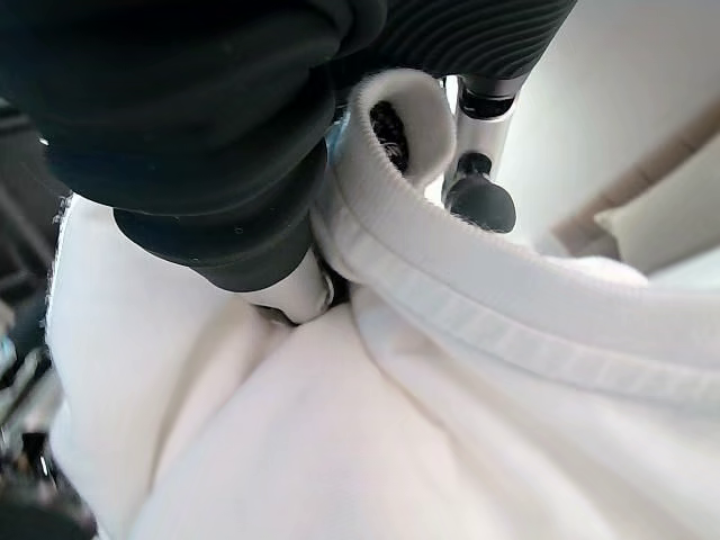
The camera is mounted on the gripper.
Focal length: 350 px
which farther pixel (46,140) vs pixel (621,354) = pixel (621,354)
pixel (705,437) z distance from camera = 3 inches
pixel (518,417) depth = 3 inches
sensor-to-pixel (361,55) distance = 3 inches
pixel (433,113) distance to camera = 3 inches
